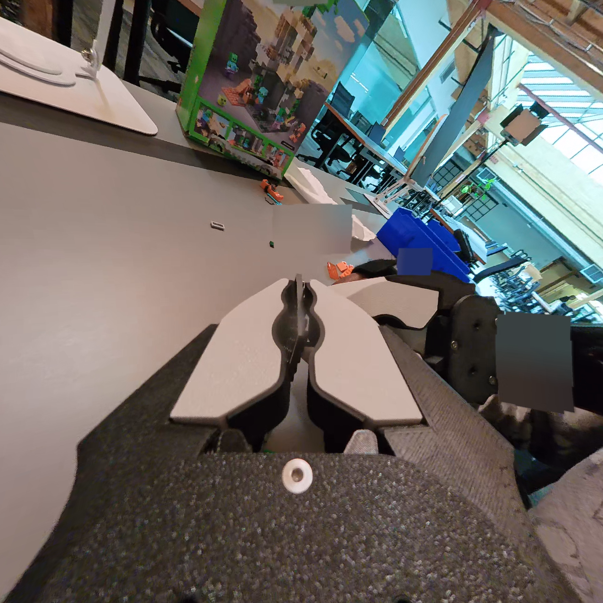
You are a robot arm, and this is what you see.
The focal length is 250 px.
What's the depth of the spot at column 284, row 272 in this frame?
Estimated at 32.5 centimeters.
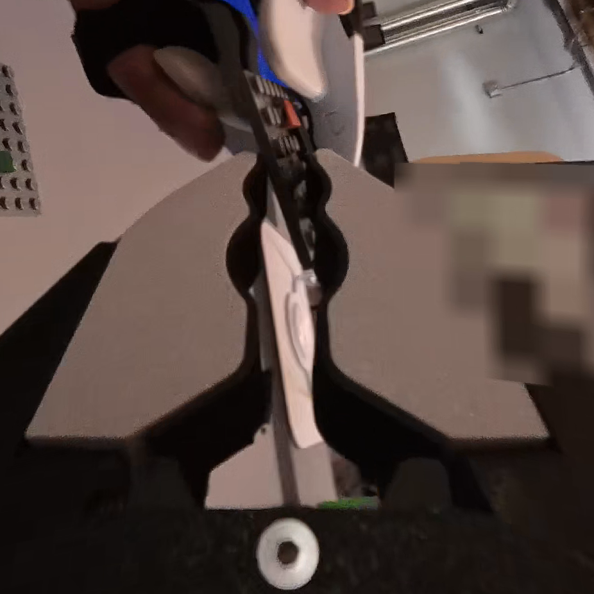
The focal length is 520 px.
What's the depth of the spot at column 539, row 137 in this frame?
Estimated at 462.8 centimeters.
